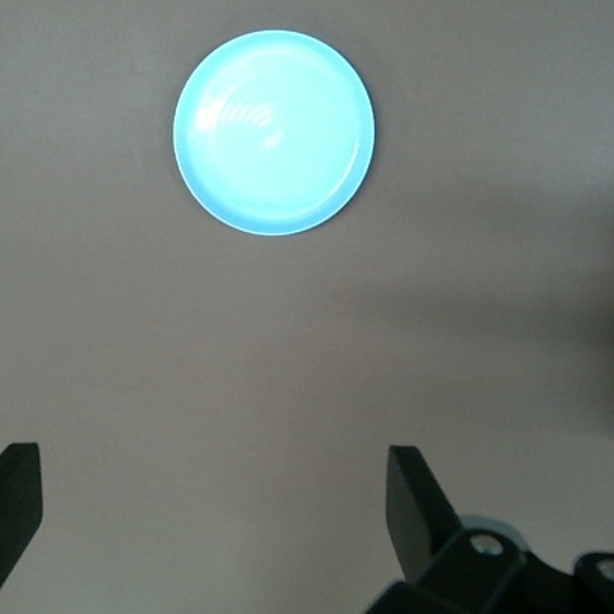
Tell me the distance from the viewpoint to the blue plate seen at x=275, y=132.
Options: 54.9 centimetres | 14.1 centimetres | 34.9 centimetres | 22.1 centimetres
54.9 centimetres
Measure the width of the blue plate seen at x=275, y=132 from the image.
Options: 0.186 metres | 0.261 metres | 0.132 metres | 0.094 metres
0.186 metres
